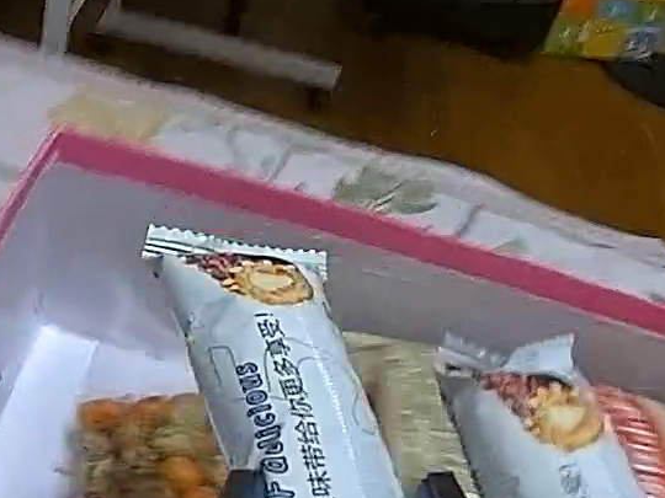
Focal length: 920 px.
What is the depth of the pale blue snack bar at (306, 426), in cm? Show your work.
Actual size ≈ 2.9 cm
Edge pixels: (223, 448), (372, 410)
Apparent size = √((372 - 223)² + (448 - 410)²) = 154 px
Distance from the camera = focal length × actual size / apparent size = 920 × 2.9 / 154 = 17.3 cm
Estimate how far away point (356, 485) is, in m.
0.159
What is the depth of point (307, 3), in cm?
162.2
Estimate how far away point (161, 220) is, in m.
0.352
